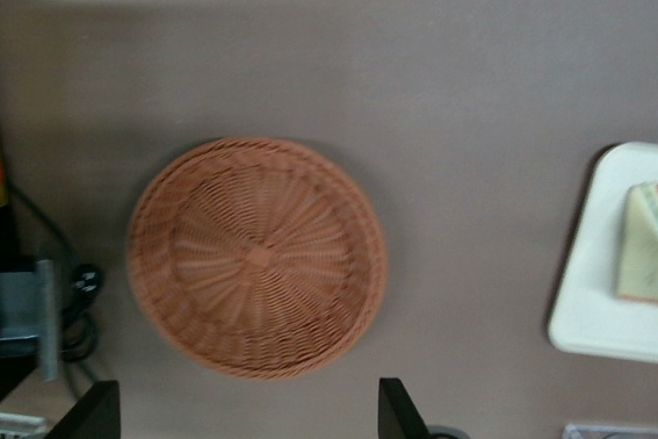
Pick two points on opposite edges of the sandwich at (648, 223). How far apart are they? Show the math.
Real size ≈ 14.4 cm
Edges: (648, 181), (648, 302)
Size in pixels = 302 - 181 = 121 px
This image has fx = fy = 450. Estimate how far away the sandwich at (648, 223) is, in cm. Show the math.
Depth = focal length * real size / size in pixels = 450 * 14.4 / 121 = 53.6 cm
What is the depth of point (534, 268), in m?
0.552
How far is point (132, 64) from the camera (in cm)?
50.6
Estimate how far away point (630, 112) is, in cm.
49.8
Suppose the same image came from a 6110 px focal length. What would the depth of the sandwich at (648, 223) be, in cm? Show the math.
Depth = focal length * real size / size in pixels = 6110 * 14.4 / 121 = 727.1 cm
